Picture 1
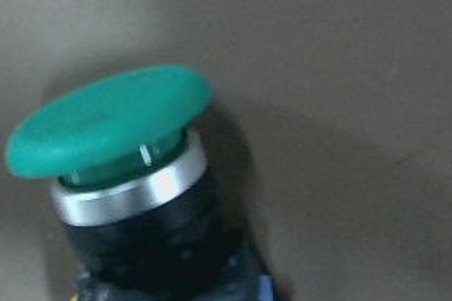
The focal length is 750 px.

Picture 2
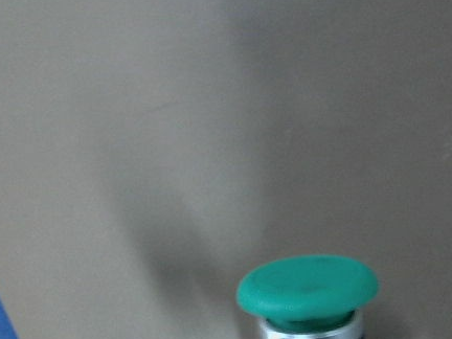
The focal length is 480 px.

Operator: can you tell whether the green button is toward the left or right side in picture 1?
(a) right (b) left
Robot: (b) left
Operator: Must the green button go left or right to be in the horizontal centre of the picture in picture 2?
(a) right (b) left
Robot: (b) left
